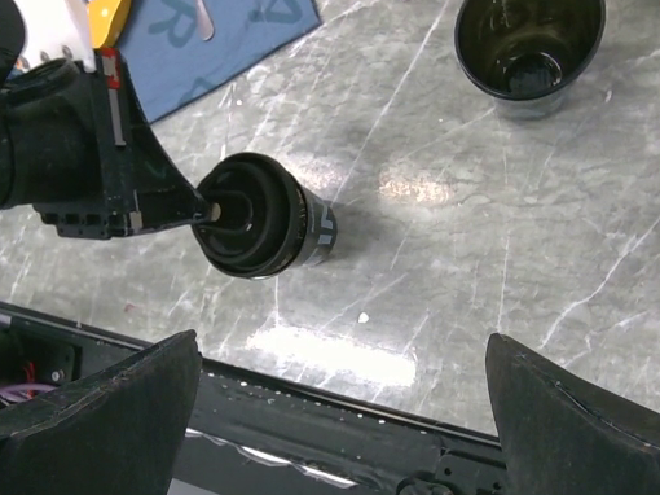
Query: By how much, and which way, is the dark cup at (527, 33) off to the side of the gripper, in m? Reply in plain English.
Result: To line the gripper up with the dark cup at (527, 33), it needs to move 0.130 m right.
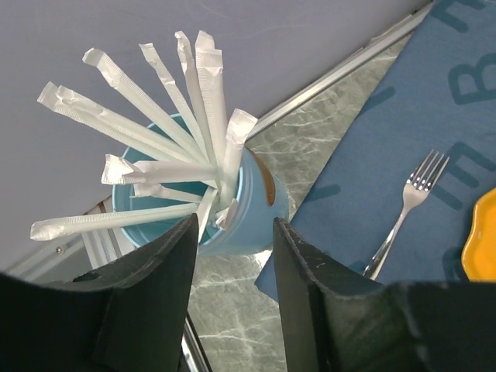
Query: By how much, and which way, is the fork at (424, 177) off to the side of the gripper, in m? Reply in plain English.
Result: To line the gripper up with the fork at (424, 177), it needs to move 0.180 m right.
